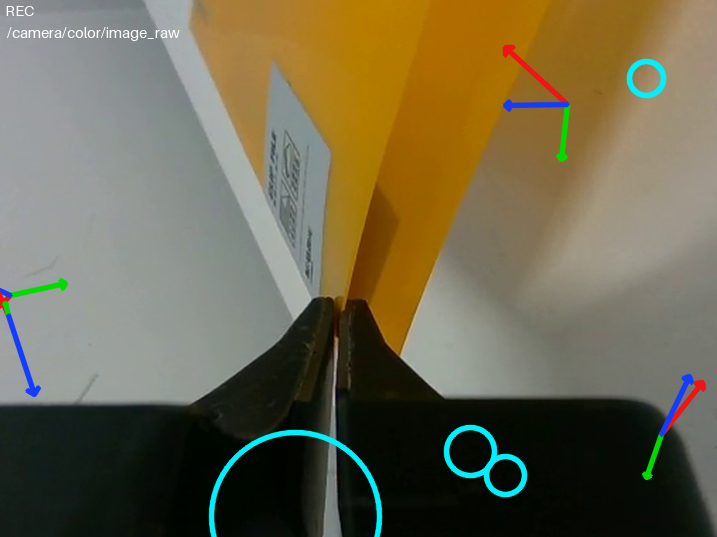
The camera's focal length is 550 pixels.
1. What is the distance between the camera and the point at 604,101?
152 mm
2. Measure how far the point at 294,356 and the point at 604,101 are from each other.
116 mm
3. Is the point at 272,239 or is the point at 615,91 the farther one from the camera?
the point at 272,239
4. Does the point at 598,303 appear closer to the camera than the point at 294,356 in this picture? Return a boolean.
false
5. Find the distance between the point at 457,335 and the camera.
247 mm
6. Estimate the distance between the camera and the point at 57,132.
531 mm
